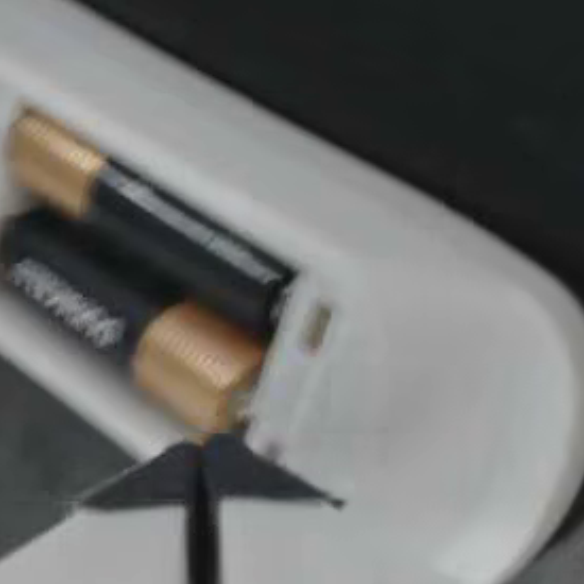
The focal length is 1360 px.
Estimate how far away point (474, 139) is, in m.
0.165
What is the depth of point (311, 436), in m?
0.162
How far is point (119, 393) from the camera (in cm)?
18.4
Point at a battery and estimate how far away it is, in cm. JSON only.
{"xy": [130, 313], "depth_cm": 17.7}
